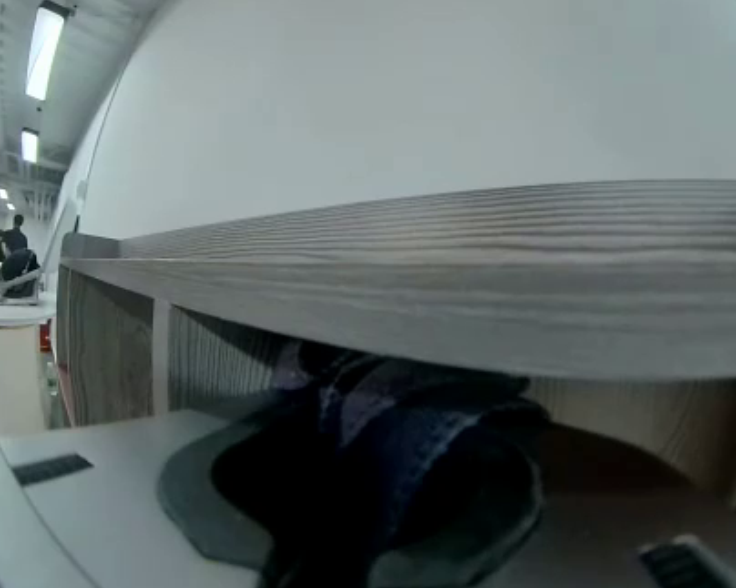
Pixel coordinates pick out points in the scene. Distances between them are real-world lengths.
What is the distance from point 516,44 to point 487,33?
27 mm

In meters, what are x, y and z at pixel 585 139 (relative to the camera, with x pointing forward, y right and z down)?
(0.125, 0.133, -0.088)

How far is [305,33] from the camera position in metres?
0.236

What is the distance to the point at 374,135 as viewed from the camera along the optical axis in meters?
0.192

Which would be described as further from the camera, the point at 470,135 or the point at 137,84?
the point at 137,84

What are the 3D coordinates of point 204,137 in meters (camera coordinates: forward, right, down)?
(0.322, -0.239, -0.221)

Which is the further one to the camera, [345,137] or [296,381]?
[345,137]

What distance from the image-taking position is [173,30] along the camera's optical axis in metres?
0.532

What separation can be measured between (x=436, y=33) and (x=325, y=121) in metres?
0.125

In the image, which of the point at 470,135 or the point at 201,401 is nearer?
the point at 201,401

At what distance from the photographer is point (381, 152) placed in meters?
0.189

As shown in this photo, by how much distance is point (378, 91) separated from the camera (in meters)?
0.191

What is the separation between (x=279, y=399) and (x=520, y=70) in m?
0.236

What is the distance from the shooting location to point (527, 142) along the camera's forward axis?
142mm

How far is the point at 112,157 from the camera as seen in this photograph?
65.3cm

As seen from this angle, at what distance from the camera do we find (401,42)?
17.9cm

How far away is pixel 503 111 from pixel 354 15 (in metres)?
0.211

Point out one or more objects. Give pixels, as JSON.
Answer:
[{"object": "dark blue cloth", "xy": [410, 439]}]
